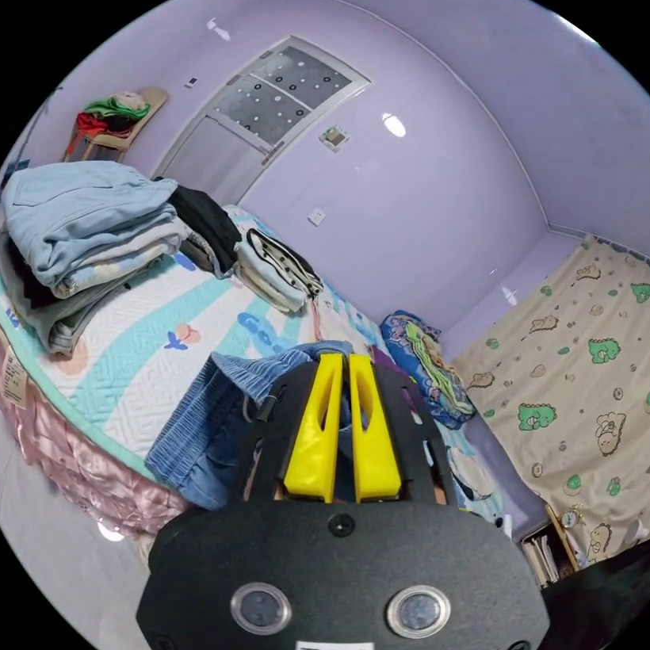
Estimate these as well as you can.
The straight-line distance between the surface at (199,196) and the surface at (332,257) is 148.4 cm.
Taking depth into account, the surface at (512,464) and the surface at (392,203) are 245.7 cm apart.
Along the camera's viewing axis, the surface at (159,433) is 27.8 cm out.
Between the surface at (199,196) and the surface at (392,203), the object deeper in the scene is the surface at (392,203).
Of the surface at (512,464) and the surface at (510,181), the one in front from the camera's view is the surface at (512,464).
